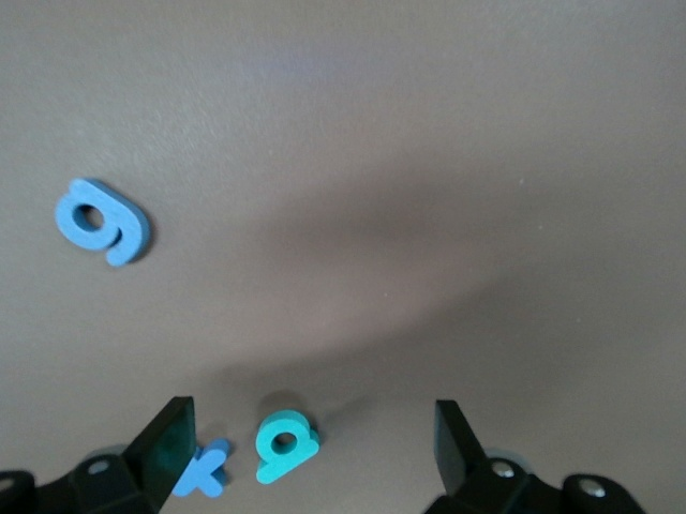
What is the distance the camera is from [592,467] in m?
0.21

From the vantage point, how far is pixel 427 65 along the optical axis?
16.5 centimetres

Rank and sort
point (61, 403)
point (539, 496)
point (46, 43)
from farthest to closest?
point (61, 403), point (46, 43), point (539, 496)

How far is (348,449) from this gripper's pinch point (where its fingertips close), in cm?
4.6

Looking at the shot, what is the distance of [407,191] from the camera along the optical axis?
0.571 feet

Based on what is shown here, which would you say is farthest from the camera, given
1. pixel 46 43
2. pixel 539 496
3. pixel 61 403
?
pixel 61 403

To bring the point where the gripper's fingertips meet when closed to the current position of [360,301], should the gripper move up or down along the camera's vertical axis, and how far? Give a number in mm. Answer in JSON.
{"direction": "up", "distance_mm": 41}

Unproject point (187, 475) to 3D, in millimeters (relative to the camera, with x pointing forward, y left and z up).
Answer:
(182, 70, -96)

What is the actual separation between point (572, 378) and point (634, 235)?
0.236 feet

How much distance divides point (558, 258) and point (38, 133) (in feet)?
0.73

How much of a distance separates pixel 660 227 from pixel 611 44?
82 millimetres

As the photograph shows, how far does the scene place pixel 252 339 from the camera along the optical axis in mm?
182

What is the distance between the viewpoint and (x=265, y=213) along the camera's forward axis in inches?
6.78

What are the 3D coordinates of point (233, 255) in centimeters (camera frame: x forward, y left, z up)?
(17.5, 4.7, 0.1)

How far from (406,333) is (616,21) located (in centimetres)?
15.5

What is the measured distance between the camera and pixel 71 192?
158mm

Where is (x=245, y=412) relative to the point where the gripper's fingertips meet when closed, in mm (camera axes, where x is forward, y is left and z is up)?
(25, 35, -11)

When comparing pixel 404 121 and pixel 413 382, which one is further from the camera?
pixel 413 382

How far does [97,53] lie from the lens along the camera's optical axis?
0.515 ft

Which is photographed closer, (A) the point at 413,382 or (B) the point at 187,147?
(B) the point at 187,147

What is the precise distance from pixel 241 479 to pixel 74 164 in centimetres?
15.7

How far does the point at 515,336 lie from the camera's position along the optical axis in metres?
0.19

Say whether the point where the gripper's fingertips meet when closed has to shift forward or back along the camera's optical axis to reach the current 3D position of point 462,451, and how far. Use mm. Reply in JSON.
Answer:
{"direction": "back", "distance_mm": 49}

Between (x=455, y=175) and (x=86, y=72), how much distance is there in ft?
0.50

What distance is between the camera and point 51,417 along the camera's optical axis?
0.600ft

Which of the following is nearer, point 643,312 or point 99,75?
point 99,75

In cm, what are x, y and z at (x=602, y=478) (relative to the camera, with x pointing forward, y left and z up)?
(9.8, -6.1, -5.3)
